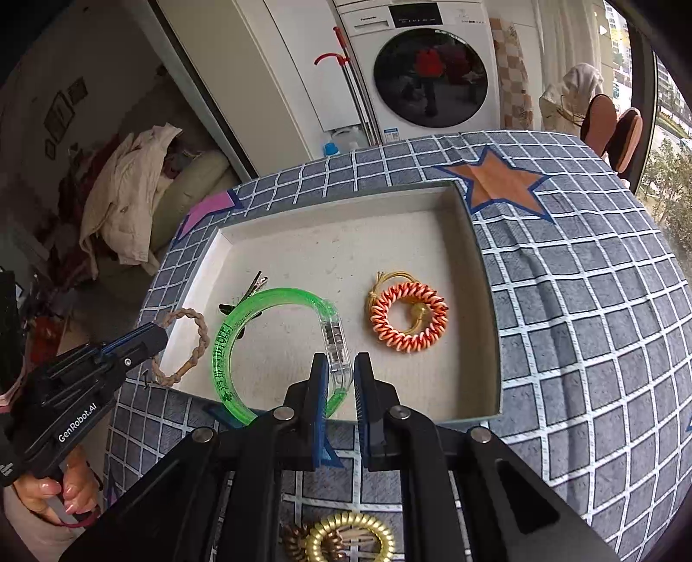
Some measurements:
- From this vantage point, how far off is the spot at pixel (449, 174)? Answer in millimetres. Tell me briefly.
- The camera sees the spot at pixel (449, 174) at a depth of 282mm.
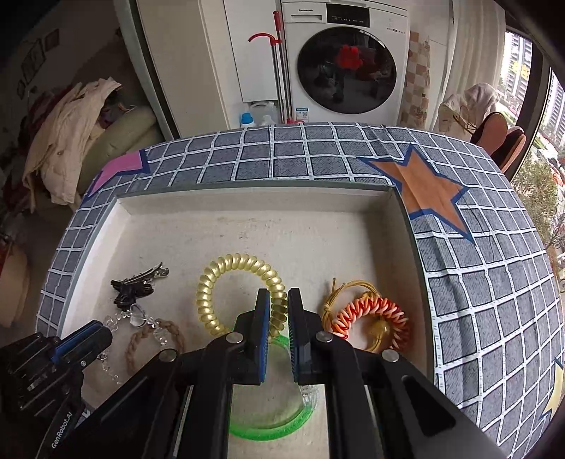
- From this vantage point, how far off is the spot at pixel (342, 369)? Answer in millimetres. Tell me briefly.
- The camera sees the spot at pixel (342, 369) at a depth of 61mm.
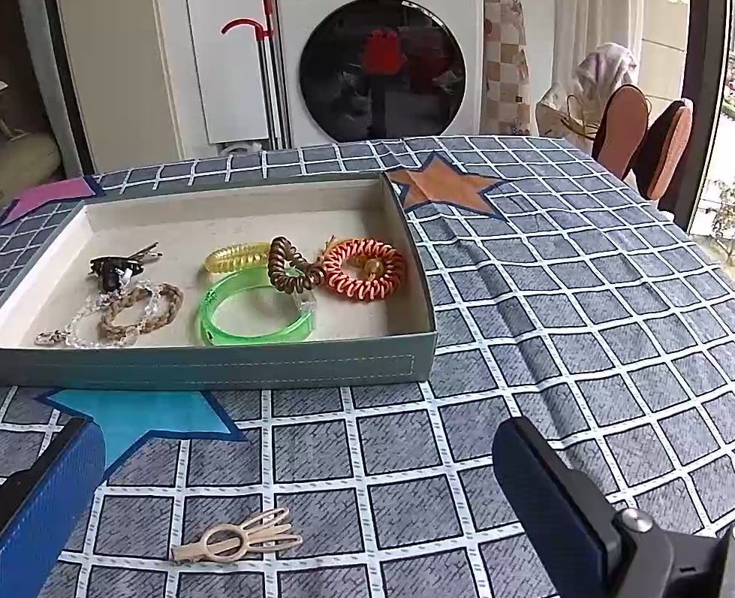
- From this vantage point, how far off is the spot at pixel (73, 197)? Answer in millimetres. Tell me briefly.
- The camera sees the spot at pixel (73, 197) at a depth of 470mm.
